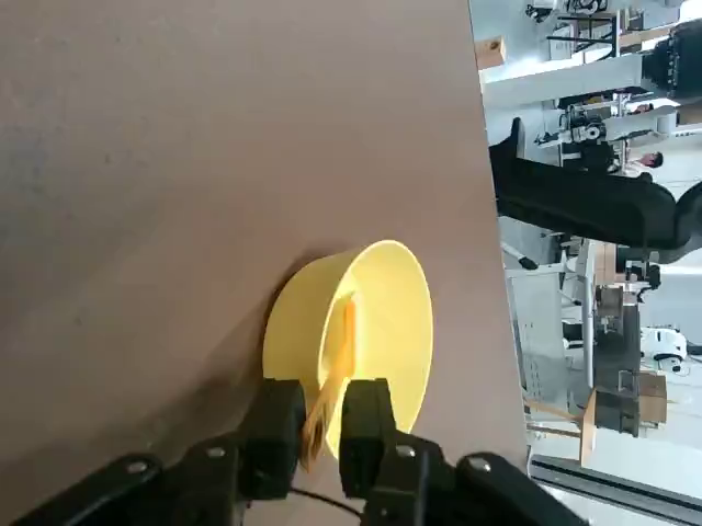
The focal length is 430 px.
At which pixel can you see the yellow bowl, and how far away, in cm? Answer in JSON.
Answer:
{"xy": [400, 330], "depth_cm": 27.0}

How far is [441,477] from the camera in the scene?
0.324ft

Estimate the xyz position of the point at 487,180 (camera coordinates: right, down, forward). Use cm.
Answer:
(16.5, -10.8, 52.5)

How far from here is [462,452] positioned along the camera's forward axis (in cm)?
47.9

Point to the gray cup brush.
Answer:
(337,372)

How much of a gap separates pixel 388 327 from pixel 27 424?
18.8 centimetres

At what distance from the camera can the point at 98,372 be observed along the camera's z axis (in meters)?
0.145

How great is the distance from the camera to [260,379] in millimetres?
209

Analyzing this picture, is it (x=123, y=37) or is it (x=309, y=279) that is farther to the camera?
(x=309, y=279)

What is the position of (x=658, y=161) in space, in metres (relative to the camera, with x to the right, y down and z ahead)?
(3.295, -1.150, 4.553)

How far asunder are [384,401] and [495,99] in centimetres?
203.2

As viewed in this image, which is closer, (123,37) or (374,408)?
(374,408)

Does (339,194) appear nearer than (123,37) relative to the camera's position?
No

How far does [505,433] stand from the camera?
0.646m

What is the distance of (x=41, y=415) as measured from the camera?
0.429 ft

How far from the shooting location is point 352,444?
11.3 cm

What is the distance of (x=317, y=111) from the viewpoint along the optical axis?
242 mm

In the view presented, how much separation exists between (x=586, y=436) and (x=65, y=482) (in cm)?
291.8

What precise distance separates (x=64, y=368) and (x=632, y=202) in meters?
0.749
